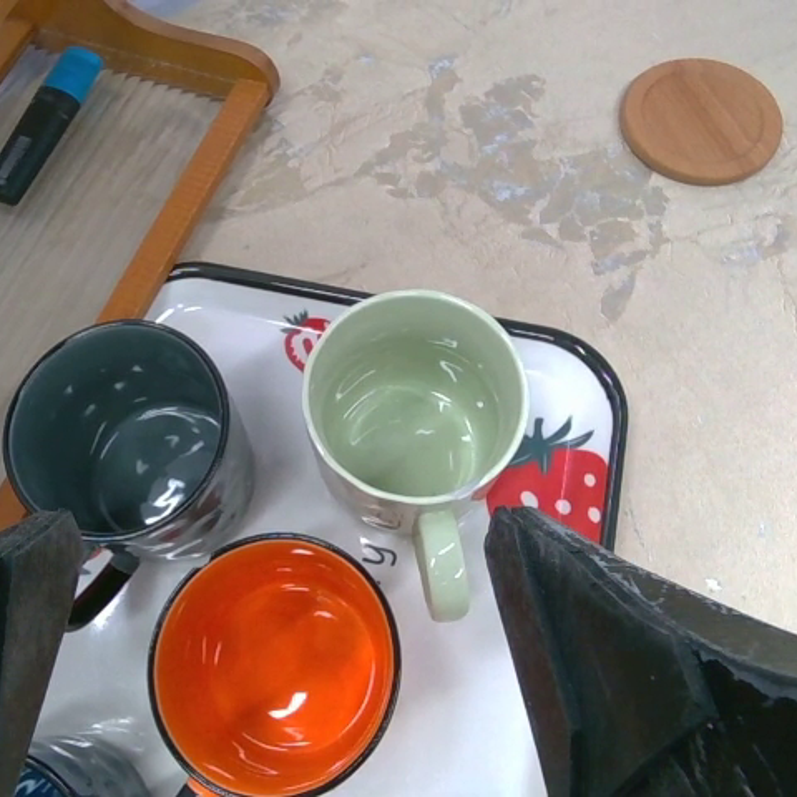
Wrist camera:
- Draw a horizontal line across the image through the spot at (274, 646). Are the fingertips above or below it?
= above
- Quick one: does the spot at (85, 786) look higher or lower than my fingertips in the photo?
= lower
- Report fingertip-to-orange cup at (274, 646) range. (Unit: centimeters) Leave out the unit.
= 19.5
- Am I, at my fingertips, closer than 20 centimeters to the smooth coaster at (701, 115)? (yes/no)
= no
